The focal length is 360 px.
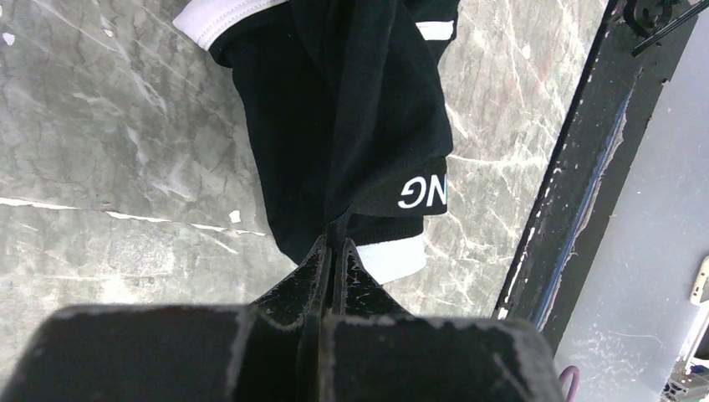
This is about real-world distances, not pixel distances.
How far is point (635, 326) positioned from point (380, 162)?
1.781ft

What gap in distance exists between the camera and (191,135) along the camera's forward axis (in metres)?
0.186

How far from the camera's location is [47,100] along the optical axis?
15.7 cm

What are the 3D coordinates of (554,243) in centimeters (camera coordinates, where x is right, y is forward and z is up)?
(19.8, 35.3, -3.9)

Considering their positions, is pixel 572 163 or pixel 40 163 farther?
pixel 572 163

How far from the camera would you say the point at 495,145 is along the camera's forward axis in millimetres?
285

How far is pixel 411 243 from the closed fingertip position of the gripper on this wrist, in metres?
0.051

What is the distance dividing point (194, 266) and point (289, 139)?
9.4 centimetres

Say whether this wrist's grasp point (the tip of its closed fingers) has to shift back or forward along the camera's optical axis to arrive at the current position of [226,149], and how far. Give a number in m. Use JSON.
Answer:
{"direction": "forward", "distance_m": 0.047}

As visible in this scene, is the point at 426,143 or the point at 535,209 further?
the point at 535,209

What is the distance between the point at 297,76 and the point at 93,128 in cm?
9.9

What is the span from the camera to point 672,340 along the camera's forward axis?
0.569 m

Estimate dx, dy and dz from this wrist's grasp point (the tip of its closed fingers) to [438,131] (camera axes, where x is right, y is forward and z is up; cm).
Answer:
(4.4, 1.0, 4.9)

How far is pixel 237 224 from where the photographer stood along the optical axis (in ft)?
0.690

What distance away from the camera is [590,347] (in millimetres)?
445

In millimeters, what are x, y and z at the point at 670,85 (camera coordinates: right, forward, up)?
(327, 367, 121)

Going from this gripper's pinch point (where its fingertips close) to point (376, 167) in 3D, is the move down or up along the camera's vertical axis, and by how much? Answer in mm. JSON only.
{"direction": "up", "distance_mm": 32}

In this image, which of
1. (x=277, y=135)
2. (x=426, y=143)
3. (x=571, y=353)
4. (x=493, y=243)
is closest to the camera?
(x=426, y=143)

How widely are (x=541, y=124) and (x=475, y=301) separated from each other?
0.165 m

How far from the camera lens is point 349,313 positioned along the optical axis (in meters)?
0.076

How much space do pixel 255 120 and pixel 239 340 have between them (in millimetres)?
161

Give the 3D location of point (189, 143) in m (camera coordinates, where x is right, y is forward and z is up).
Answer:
(-0.086, 0.187, 0.031)

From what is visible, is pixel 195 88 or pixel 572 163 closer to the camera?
pixel 195 88

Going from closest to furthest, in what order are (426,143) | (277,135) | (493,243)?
(426,143) → (277,135) → (493,243)

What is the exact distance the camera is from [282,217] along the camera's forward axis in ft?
0.651

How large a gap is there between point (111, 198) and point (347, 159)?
12.5cm

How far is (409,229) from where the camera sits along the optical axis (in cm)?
18.2
